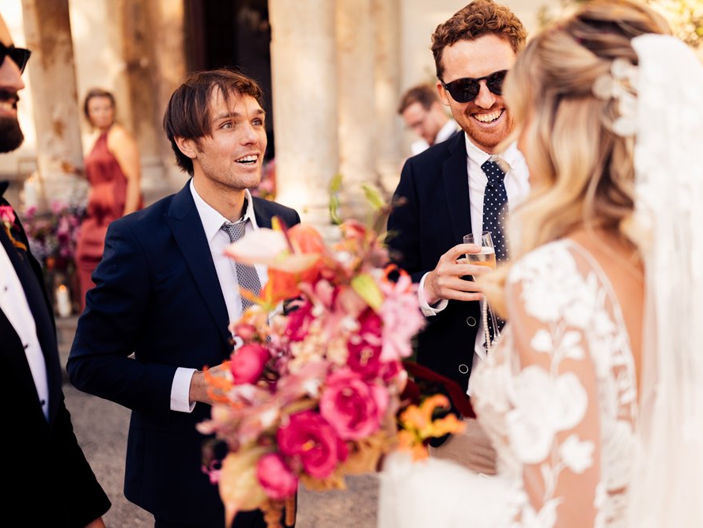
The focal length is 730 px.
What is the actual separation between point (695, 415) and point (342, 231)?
88 centimetres

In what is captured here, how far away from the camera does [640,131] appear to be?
5.06ft

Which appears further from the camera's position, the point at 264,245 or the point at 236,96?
the point at 236,96

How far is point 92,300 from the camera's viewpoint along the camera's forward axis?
8.05ft

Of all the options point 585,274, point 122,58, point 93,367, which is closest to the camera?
point 585,274

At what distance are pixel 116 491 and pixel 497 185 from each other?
3.28m

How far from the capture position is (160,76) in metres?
9.21

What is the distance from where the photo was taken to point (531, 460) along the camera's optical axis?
149 centimetres

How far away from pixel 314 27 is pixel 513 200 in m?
4.06

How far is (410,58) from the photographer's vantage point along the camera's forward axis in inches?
390

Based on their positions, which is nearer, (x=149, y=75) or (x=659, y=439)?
(x=659, y=439)

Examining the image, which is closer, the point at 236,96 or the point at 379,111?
the point at 236,96

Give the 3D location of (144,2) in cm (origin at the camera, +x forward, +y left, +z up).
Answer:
(918, 259, 327)

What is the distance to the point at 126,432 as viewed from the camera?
5449 mm

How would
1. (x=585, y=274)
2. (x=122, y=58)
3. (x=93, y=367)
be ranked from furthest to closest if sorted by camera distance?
(x=122, y=58), (x=93, y=367), (x=585, y=274)

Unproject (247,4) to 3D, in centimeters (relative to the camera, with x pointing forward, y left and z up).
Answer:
(1267, 181, 449)

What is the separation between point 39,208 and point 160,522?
19.1ft

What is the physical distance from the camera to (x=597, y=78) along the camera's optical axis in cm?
155

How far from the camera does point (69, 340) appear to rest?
7.16m

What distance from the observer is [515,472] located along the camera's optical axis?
5.13 ft

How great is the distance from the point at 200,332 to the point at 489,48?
4.79 ft

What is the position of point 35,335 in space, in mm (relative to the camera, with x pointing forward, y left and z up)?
(2065, 887, -200)

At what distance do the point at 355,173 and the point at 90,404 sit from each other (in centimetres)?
441
